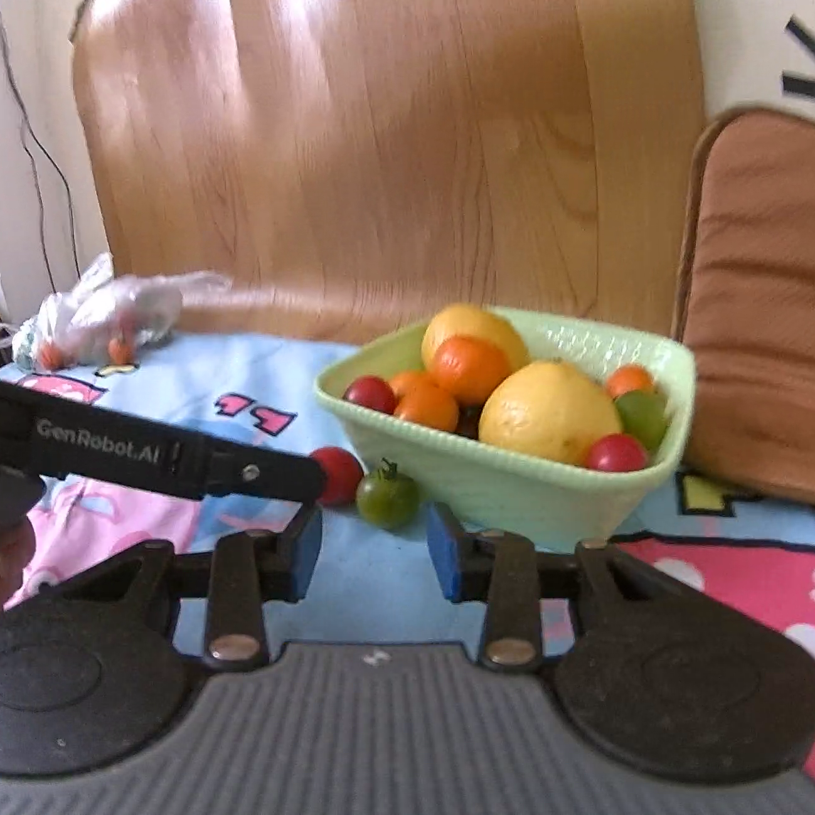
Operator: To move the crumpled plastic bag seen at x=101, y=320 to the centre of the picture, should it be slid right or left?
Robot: right
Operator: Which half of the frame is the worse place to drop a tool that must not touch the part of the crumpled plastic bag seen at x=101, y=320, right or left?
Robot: left
